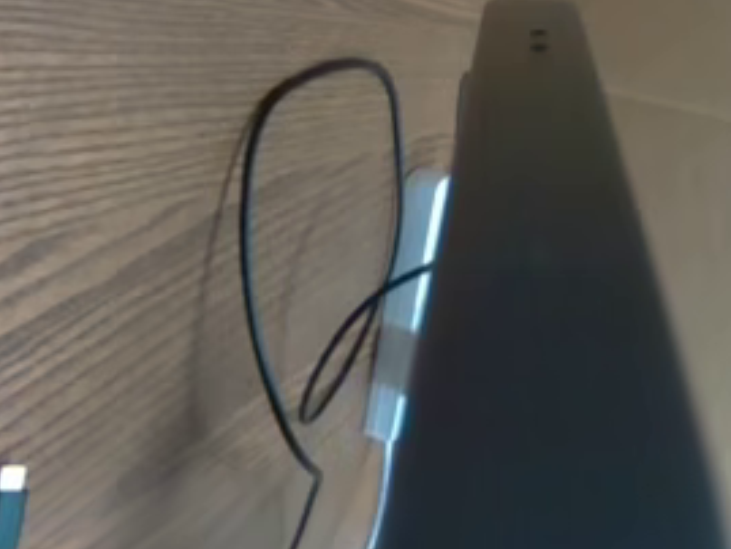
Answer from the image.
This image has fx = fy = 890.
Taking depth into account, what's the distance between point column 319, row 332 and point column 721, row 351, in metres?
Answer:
0.595 m
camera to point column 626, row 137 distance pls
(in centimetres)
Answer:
92.5 cm
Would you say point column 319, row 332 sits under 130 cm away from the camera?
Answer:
Yes
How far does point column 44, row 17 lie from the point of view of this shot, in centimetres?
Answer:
25.1 cm
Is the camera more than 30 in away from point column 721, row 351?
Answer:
Yes
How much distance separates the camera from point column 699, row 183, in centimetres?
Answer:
90.8 cm
